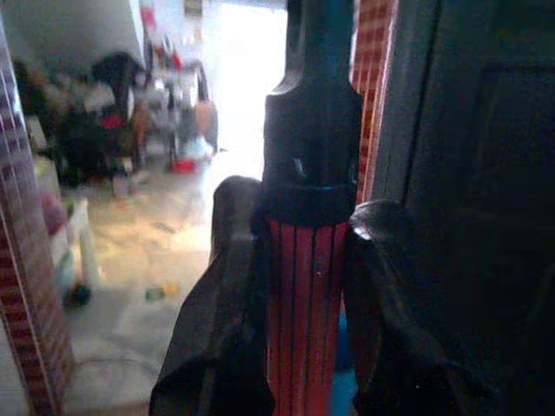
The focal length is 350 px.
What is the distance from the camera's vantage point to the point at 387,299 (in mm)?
67

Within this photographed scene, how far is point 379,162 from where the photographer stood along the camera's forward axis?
0.901 m

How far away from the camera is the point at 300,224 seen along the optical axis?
0.272 feet

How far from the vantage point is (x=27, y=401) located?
0.891 m

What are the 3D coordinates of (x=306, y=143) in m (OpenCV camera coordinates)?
(0.005, -0.013, 0.076)

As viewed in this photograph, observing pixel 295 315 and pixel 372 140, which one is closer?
pixel 295 315

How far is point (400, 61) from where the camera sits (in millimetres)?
819

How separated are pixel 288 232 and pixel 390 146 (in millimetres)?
865

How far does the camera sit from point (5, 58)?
0.763 m

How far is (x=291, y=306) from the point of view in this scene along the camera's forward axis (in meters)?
0.094

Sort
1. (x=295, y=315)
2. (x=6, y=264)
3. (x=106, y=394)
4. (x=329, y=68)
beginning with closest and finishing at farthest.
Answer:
1. (x=329, y=68)
2. (x=295, y=315)
3. (x=6, y=264)
4. (x=106, y=394)

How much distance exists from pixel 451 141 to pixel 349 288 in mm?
871

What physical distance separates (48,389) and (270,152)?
43.28 inches

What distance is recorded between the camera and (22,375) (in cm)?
85.9

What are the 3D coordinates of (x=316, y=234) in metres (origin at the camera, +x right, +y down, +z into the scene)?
(0.008, 0.007, 0.084)

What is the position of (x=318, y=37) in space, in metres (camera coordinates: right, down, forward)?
(0.007, -0.033, 0.070)

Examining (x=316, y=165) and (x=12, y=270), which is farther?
(x=12, y=270)

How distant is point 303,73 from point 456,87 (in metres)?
0.881

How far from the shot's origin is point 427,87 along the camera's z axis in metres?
0.842

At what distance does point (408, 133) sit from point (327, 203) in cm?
87.9

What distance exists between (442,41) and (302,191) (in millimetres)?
896

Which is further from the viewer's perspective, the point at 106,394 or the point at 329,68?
the point at 106,394

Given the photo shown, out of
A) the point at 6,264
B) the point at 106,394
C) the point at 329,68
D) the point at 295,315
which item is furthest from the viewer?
the point at 106,394
